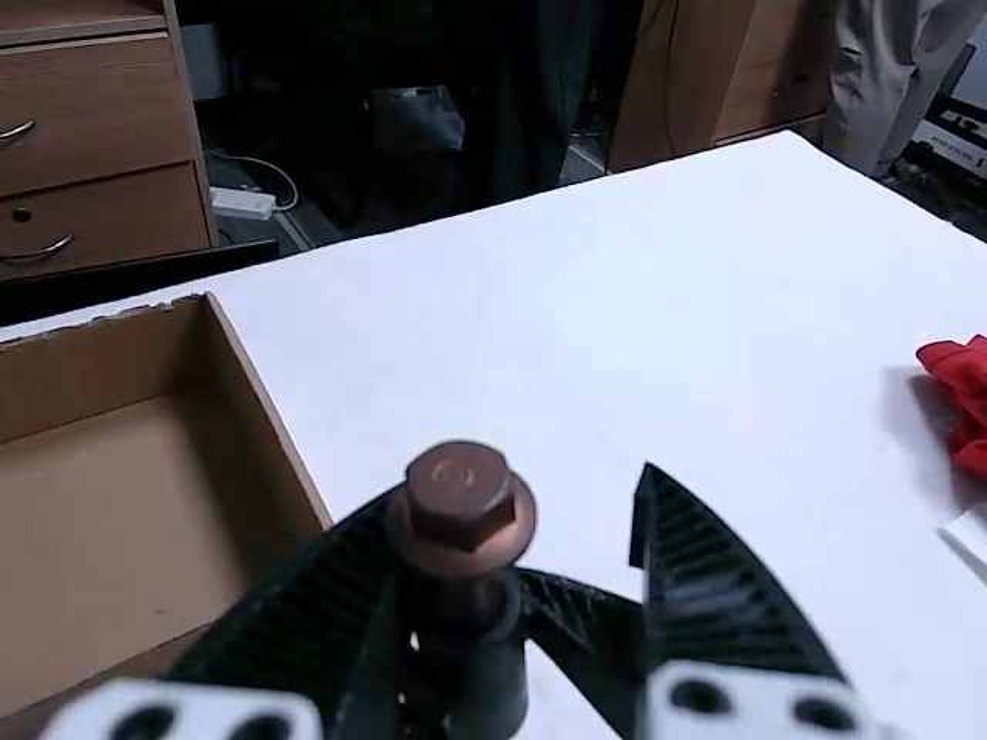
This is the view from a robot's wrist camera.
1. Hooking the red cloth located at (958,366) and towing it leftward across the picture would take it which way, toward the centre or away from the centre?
toward the centre
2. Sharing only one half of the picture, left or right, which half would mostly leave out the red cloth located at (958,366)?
left
